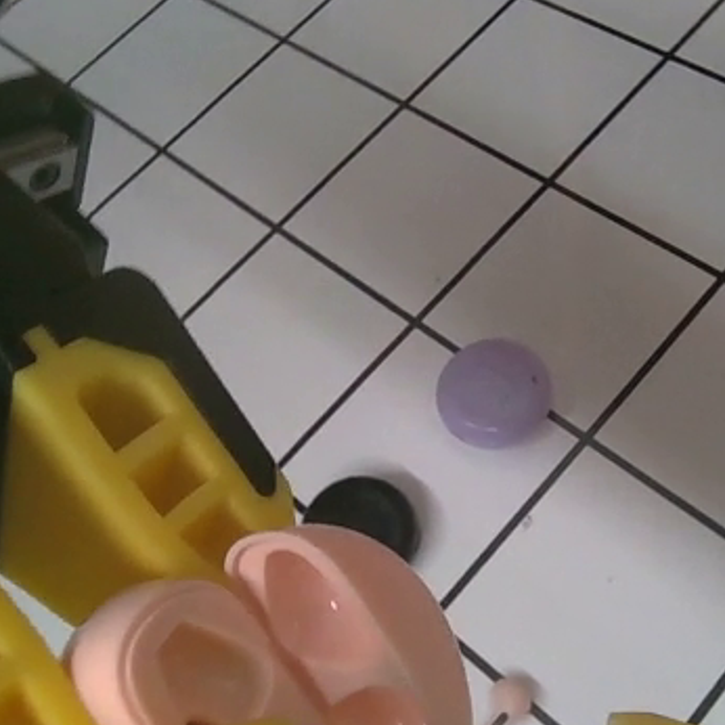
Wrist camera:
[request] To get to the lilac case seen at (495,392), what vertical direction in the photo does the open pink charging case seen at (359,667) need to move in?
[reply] Up
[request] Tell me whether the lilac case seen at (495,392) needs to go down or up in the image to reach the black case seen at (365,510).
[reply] Down
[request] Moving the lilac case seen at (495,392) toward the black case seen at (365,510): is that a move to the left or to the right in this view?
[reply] Left
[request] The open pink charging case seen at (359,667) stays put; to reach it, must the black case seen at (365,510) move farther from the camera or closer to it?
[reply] Closer
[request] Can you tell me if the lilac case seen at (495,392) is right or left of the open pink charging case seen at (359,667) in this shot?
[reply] Right
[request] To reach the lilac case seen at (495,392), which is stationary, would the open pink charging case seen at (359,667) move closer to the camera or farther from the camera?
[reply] Farther
